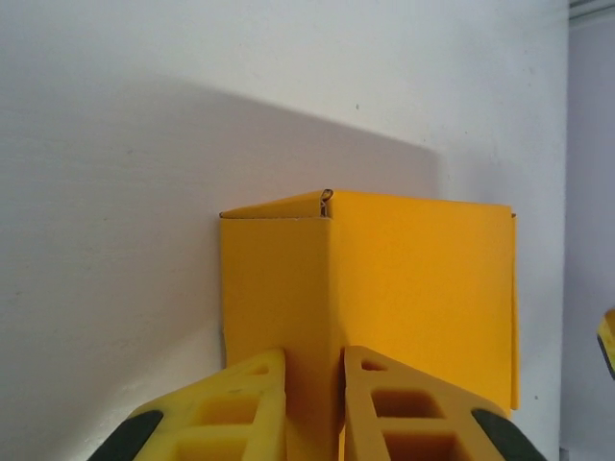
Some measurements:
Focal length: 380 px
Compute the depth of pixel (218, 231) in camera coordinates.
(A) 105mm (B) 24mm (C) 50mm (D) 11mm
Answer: A
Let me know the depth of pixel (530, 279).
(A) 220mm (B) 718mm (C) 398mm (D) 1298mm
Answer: C
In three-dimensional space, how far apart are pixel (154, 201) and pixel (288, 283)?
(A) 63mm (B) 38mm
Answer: B
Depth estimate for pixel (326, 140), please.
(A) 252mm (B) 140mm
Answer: B
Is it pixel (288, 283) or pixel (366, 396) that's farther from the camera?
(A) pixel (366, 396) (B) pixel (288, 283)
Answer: B
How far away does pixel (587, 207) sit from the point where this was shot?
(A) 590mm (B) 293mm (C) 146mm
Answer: A
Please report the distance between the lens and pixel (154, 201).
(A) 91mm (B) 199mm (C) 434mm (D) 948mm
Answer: A
